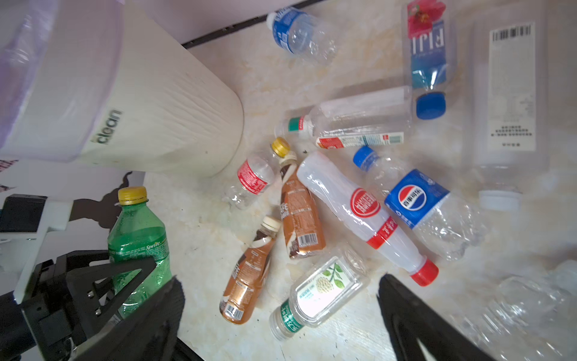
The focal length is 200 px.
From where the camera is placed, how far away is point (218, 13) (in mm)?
539

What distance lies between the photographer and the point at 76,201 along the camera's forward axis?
0.559 metres

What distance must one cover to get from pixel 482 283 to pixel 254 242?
30.2cm

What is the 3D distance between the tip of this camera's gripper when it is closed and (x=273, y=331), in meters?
0.267

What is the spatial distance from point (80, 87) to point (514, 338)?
52.6 cm

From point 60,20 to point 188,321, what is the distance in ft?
1.683

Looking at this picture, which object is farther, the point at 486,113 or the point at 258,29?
the point at 258,29

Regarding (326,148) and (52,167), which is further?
(52,167)

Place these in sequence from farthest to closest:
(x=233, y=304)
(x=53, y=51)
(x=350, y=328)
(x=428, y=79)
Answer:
(x=233, y=304) > (x=350, y=328) > (x=428, y=79) > (x=53, y=51)

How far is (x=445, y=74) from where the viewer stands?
9.95 inches

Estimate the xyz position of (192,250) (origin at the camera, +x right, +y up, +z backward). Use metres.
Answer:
(-0.207, -0.174, -0.477)

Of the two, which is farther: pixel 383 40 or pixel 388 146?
pixel 383 40

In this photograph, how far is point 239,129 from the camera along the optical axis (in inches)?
17.57

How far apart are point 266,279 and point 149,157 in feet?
0.890

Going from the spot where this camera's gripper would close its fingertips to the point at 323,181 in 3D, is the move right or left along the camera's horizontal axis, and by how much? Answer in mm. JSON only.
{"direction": "right", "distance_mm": 62}

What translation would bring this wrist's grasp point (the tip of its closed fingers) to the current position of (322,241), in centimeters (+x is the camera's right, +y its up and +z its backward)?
(6.2, -4.4, -19.7)

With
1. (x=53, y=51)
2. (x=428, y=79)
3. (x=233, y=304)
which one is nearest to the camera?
(x=53, y=51)

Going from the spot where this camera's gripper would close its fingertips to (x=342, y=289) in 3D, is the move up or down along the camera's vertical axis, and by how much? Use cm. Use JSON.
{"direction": "down", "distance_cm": 8.8}

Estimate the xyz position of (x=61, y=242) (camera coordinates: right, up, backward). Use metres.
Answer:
(-0.584, -0.178, -0.537)

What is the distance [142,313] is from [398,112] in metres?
0.295

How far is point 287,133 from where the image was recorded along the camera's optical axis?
1.126 feet

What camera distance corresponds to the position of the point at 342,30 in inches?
14.68

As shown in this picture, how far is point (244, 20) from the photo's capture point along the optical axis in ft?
1.776

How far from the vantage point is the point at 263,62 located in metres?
0.462

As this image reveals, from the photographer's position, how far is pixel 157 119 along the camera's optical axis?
11.64 inches

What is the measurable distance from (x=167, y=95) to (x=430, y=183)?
14.28 inches

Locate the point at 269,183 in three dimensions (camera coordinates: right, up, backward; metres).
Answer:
(-0.020, -0.021, -0.354)
